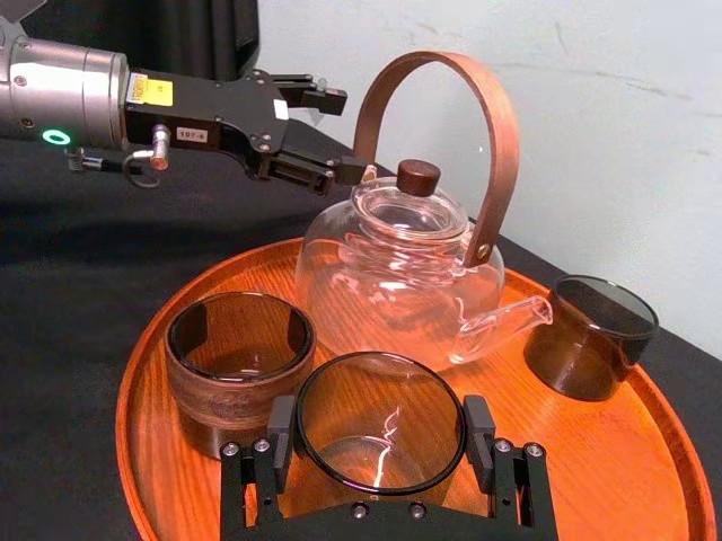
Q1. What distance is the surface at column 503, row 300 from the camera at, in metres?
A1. 0.389 metres, roughly.

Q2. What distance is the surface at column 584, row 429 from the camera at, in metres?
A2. 0.277 metres, roughly.

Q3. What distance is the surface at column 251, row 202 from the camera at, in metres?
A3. 0.492 metres, roughly.

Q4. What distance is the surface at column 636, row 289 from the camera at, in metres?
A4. 0.426 metres, roughly.

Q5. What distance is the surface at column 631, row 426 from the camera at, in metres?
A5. 0.285 metres, roughly.

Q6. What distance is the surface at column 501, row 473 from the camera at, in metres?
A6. 0.148 metres, roughly.

